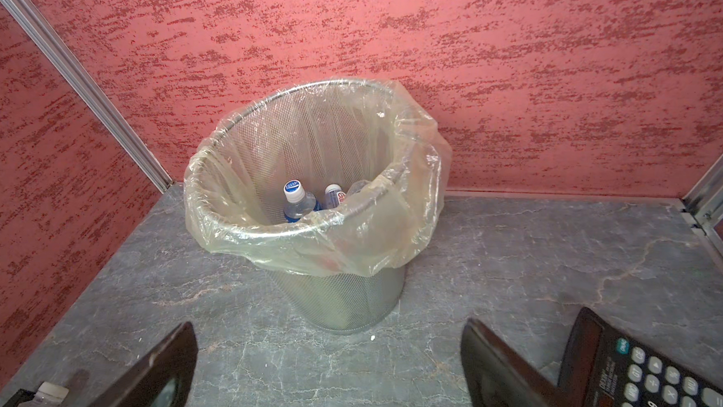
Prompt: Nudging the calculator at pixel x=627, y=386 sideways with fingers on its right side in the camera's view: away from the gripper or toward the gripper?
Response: toward the gripper

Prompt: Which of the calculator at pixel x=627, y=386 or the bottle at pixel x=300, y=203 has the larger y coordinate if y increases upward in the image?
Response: the bottle

